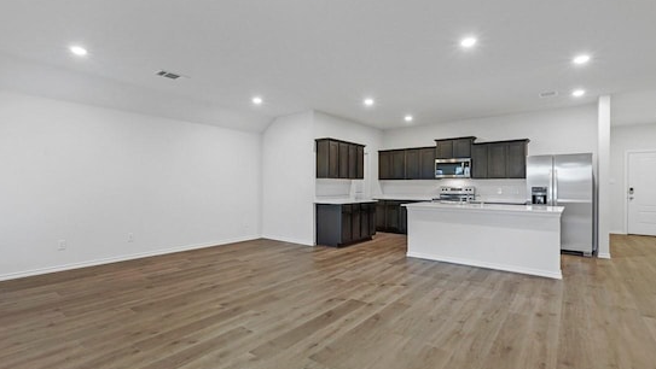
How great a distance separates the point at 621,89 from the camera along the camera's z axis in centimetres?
530

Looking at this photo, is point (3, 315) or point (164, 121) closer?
point (3, 315)

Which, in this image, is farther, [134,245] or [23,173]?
[134,245]

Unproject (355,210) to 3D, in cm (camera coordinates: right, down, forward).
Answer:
(58, 55, 690)

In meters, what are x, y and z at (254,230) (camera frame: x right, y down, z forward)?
(-1.73, 1.08, 7.51)

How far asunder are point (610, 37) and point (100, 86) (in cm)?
644

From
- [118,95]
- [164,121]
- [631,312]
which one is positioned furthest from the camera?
[164,121]

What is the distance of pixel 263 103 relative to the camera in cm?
610

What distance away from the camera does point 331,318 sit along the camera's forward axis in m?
3.12

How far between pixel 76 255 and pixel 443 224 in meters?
5.81

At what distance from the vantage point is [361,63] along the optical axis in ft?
13.6

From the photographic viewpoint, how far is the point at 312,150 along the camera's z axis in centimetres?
670

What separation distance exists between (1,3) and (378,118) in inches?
252

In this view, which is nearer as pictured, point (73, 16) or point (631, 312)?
point (73, 16)

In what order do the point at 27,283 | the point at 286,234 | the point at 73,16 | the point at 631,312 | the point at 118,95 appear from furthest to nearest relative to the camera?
the point at 286,234 > the point at 118,95 > the point at 27,283 > the point at 631,312 > the point at 73,16

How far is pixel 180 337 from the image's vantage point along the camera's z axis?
2.70 meters

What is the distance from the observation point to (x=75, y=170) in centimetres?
485

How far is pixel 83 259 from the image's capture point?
4.93 meters

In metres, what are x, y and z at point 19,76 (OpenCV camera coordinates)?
(-4.02, -1.41, 4.06)

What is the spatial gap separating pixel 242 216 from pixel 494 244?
5001 mm

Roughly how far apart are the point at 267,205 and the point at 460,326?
5.30 metres

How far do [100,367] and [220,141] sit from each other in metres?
5.20

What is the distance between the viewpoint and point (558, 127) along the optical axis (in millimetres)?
6745
